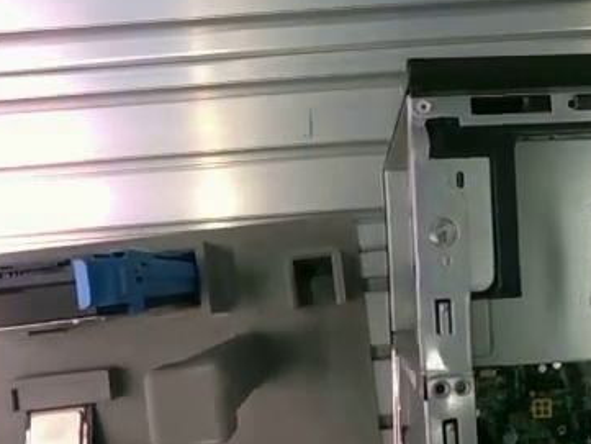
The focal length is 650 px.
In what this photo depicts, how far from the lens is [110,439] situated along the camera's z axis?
0.372m

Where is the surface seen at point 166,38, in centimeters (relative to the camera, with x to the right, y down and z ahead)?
(-7.5, -10.8, 39.9)

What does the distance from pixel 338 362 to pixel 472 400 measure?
0.173 metres

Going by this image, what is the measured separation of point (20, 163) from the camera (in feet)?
1.316

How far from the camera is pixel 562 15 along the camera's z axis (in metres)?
0.379

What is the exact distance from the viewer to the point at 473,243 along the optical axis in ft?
0.669

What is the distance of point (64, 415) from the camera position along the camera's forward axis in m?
0.370

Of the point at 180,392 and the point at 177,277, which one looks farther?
the point at 177,277

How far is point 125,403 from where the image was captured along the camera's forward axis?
1.225 feet

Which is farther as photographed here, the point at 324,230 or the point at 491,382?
the point at 324,230

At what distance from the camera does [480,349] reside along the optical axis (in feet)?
0.694

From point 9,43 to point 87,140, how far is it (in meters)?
0.076

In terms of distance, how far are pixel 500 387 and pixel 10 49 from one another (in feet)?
1.134

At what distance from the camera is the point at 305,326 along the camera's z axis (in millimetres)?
371

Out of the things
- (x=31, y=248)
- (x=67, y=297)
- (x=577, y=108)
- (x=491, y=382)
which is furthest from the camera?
(x=31, y=248)

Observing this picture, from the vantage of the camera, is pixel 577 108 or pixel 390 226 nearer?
pixel 577 108

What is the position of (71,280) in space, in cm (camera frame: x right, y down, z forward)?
(-7.6, 2.0, 23.0)

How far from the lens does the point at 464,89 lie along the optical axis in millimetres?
209

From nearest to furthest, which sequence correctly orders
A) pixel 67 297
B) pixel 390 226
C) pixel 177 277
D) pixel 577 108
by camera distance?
1. pixel 577 108
2. pixel 67 297
3. pixel 177 277
4. pixel 390 226

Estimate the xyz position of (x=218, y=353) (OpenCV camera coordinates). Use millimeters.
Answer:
(-31, 54, 269)

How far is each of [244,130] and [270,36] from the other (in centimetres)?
5.8

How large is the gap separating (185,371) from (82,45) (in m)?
0.247

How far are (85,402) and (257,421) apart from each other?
96 mm
